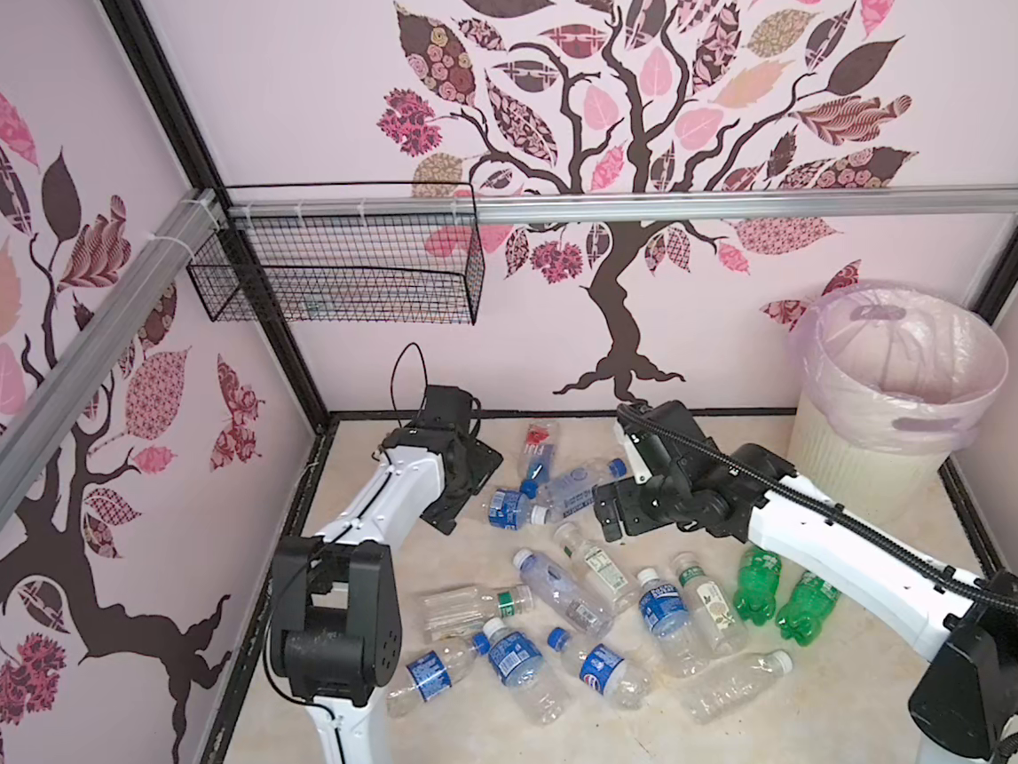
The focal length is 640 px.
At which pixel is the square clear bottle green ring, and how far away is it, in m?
(454, 611), 0.953 m
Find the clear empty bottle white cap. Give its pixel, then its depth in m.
(705, 696), 0.881 m
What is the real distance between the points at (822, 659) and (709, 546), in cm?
23.8
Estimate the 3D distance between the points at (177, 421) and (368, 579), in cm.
52.6
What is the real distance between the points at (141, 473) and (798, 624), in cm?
87.6
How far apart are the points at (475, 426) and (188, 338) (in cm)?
38.2
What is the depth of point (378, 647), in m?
0.54
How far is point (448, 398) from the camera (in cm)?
79.1
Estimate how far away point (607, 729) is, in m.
0.86
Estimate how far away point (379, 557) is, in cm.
52.8
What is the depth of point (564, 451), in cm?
118.2
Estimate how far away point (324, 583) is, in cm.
56.6
